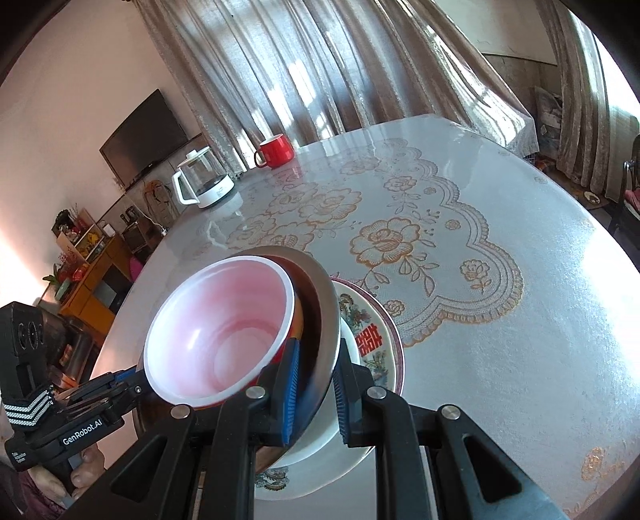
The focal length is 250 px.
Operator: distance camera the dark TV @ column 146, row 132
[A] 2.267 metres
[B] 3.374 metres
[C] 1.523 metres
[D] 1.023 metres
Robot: [C]
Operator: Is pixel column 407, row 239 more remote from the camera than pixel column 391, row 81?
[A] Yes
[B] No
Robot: [B]
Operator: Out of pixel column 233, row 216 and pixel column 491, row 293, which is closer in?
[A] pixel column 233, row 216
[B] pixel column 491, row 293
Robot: [B]
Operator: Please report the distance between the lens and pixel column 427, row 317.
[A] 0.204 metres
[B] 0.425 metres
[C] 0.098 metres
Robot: [A]
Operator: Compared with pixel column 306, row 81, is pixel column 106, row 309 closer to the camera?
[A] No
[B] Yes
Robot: [A]
